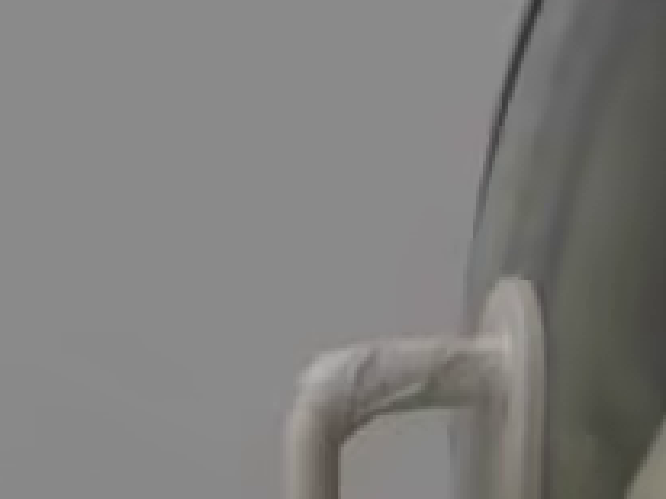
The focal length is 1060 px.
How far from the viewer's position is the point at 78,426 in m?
0.489

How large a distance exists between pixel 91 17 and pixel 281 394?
0.197 meters

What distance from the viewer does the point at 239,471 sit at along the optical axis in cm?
50.0

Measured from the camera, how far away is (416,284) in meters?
0.509

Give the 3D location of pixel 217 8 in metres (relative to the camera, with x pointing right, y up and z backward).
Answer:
(-0.055, 0.112, -0.501)

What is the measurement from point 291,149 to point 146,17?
9.1cm

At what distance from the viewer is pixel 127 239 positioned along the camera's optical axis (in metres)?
0.493

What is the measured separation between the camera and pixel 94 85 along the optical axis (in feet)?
1.615

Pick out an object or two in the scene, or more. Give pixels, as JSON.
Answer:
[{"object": "round clear glass lid", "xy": [564, 410]}]

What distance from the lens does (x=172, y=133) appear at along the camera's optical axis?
0.497 m

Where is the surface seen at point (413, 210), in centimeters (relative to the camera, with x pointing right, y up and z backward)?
(3.7, 1.8, -51.0)

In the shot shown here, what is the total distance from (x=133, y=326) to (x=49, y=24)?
0.146 metres

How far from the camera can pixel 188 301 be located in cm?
49.6

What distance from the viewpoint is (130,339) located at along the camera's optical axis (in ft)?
1.616

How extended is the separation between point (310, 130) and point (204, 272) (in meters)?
0.083
